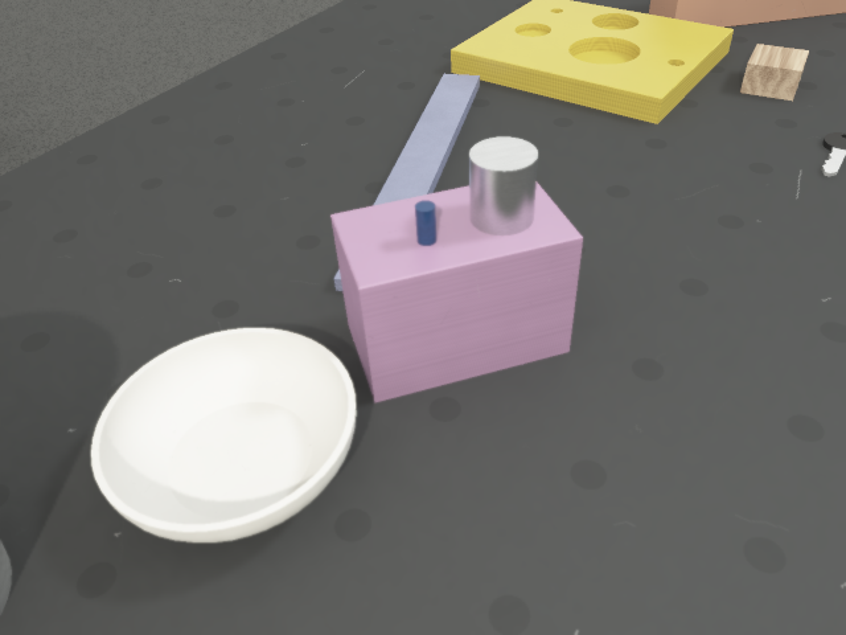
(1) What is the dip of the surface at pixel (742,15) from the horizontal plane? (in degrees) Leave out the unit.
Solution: 90
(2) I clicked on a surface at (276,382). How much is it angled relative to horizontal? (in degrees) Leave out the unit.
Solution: 38
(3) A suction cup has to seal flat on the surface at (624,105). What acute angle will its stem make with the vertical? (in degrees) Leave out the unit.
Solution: 90
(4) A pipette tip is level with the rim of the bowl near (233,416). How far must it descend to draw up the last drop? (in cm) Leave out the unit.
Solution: 2
